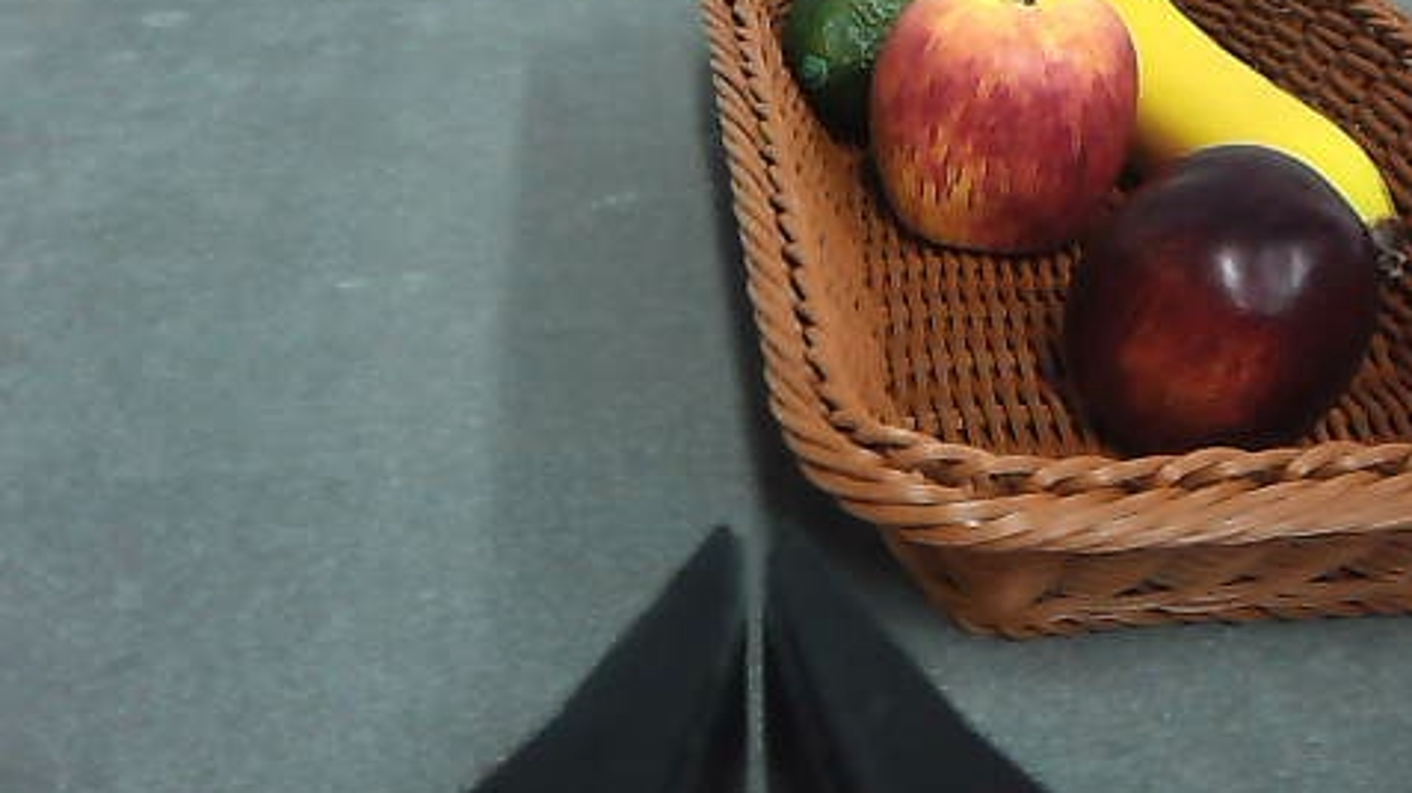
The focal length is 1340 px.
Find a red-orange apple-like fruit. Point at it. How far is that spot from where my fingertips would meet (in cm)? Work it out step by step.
Where the fingertips would meet: at (767, 564), depth ≈ 12.3 cm
Red-orange apple-like fruit: at (1007, 69), depth ≈ 32.8 cm
Forward = object depth - fingertip depth = 32.8 - 12.3 = 20.5 cm
Right of the fingertips ≈ 6.0 cm
Down from the fingertips ≈ -7.2 cm
Total distance = √(forward² + right² + down²) = √(20.5² + 6.0² + (-7.2)²) = 22.5 cm
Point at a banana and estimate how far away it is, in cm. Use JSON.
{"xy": [1203, 99], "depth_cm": 36.1}
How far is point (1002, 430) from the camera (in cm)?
30.8
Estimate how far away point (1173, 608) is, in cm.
25.9
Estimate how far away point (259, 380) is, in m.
0.332
